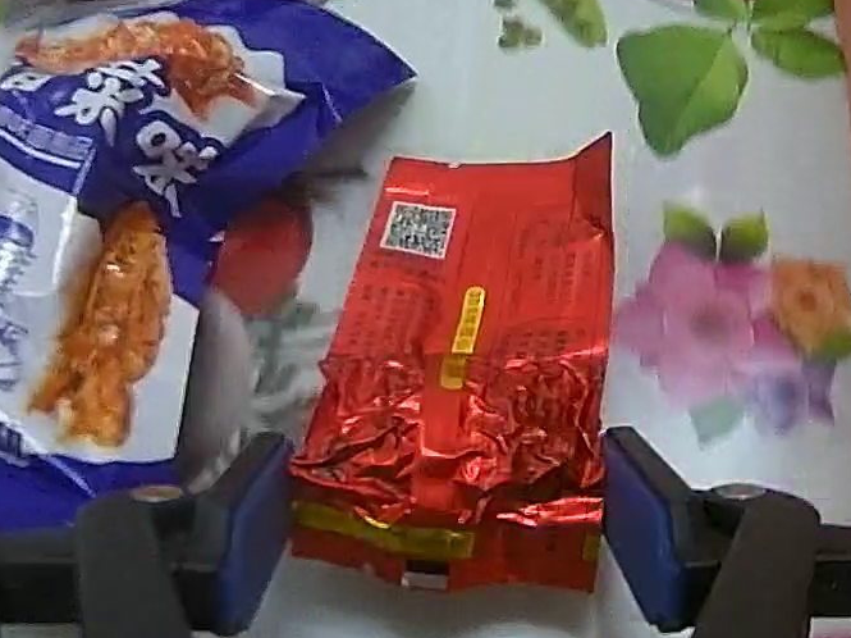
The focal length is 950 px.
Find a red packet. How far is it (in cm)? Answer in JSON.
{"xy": [449, 464], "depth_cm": 13.6}
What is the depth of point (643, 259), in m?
0.209
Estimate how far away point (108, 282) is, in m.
0.175
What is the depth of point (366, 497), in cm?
13.4
